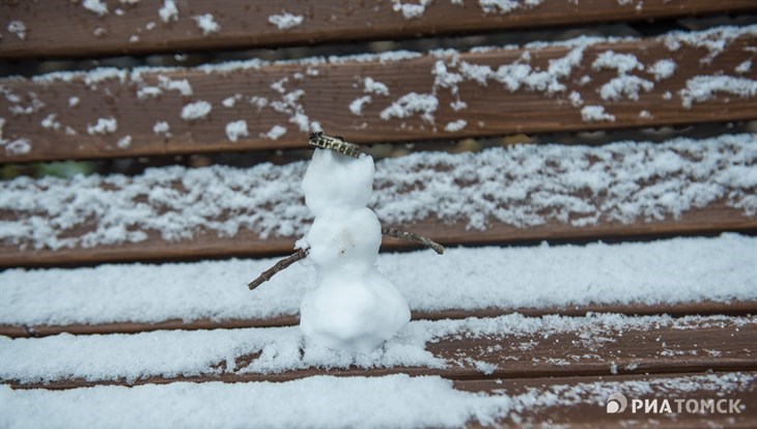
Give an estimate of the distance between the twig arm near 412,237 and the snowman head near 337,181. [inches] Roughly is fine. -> 3 inches
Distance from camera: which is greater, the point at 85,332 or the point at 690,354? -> the point at 85,332
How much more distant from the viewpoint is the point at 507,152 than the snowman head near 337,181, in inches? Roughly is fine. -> 6 inches
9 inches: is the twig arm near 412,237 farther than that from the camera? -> yes
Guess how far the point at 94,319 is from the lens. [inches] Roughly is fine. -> 23 inches
